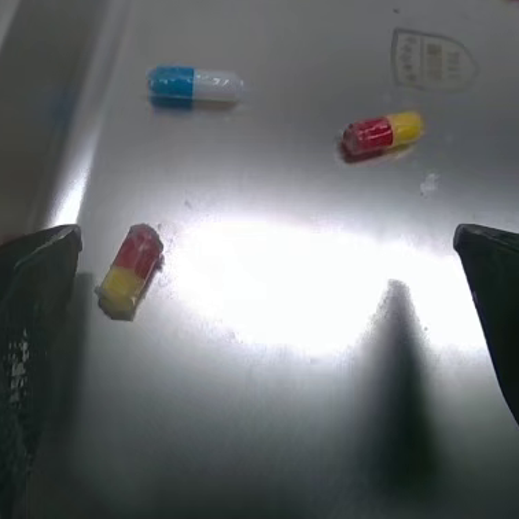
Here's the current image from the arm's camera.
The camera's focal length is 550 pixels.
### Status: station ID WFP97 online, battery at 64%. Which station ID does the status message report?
The station ID is WFP97.

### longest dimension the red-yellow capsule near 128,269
It measures roughly 1.9 cm.

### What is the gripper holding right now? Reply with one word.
Nothing

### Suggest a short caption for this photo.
Capsules scattered on a shiny metal surface

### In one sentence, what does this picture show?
Two-toned capsules lie on a shiny grey metallic surface, with dark gripper fingers visible at the left and right edges.

